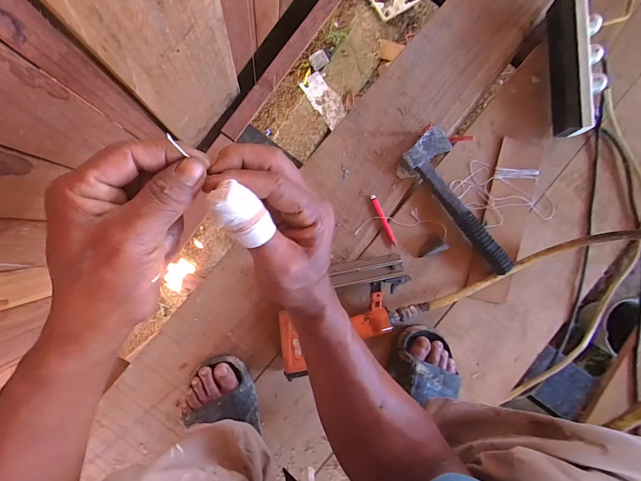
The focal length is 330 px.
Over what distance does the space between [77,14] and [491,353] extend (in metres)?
0.764

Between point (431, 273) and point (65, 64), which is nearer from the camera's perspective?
point (65, 64)

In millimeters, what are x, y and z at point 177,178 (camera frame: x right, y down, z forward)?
(-87, -37, 193)

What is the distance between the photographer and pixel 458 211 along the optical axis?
23.83 inches

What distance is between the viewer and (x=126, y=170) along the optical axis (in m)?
0.188

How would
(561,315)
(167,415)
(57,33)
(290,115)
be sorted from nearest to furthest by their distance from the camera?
(57,33) < (167,415) < (561,315) < (290,115)

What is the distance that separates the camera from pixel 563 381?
0.710m

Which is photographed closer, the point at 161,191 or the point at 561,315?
the point at 161,191

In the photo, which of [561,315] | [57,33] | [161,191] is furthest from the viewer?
[561,315]

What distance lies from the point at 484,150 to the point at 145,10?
23.07 inches

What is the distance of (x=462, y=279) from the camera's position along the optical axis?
64.1 centimetres

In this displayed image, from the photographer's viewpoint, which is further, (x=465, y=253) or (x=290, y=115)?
(x=290, y=115)

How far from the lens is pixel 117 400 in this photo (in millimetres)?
550

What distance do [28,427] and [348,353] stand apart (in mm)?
221

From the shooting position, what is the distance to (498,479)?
0.983ft

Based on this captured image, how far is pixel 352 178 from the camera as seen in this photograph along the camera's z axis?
605 millimetres

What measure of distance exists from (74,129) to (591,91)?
0.773 m

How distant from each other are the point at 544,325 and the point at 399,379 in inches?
12.25

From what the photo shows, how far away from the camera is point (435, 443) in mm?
318

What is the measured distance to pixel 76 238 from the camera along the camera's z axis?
0.570 ft

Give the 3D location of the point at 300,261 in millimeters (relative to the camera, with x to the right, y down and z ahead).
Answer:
(-15, 15, 234)

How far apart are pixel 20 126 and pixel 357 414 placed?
1.204 feet

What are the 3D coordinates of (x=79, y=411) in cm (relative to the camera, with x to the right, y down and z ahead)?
(-15.8, 11.2, 20.9)
